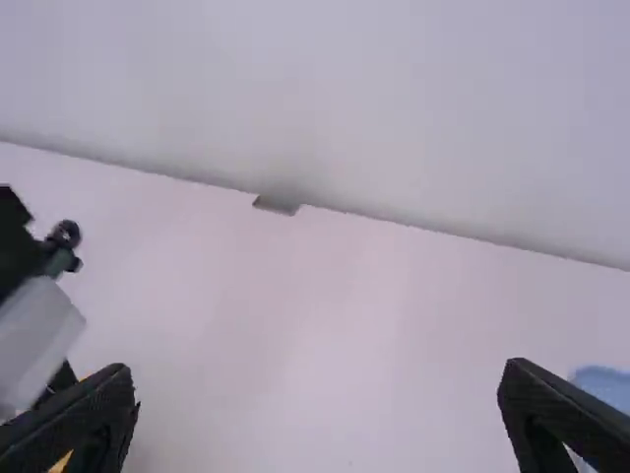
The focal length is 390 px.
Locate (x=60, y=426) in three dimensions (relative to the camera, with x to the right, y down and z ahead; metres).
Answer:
(-0.046, 0.033, 0.069)

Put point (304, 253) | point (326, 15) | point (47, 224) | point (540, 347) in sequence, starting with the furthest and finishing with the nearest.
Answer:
point (47, 224) > point (304, 253) > point (326, 15) > point (540, 347)

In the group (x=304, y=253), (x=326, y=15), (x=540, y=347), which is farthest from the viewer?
(x=304, y=253)

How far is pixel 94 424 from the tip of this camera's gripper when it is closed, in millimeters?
49

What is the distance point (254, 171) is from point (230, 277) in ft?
0.641

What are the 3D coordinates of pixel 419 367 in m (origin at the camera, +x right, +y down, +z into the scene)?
(0.097, 0.118, 0.363)

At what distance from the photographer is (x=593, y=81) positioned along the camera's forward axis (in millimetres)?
366

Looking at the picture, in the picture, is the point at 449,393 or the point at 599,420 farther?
the point at 449,393

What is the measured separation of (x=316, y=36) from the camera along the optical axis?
0.425 meters

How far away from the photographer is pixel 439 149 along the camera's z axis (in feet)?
1.510

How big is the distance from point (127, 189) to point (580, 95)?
0.585 m

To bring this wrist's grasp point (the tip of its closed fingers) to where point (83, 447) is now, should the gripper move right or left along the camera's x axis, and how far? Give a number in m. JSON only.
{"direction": "left", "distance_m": 0.050}

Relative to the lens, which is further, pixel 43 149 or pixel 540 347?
pixel 43 149

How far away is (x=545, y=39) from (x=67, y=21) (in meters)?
0.588

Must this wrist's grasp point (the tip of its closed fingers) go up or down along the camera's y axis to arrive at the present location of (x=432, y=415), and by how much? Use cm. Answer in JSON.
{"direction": "down", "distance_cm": 11.4}

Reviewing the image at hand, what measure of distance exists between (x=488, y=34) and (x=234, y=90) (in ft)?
0.997

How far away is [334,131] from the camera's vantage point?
49.2cm

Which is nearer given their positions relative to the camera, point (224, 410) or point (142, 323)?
point (224, 410)

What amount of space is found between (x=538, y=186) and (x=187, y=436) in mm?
449

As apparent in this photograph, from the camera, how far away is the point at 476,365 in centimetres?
36.3

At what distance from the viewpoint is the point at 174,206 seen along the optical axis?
1.798 ft

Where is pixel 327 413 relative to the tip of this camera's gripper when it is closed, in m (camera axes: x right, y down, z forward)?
(0.009, 0.113, 0.235)

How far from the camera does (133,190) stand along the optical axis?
22.69 inches

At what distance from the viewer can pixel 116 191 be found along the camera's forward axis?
57.4 centimetres

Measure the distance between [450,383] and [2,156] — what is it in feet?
2.527

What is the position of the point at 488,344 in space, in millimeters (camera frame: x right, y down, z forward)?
(171, 102, 381)

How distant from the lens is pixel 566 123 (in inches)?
15.61
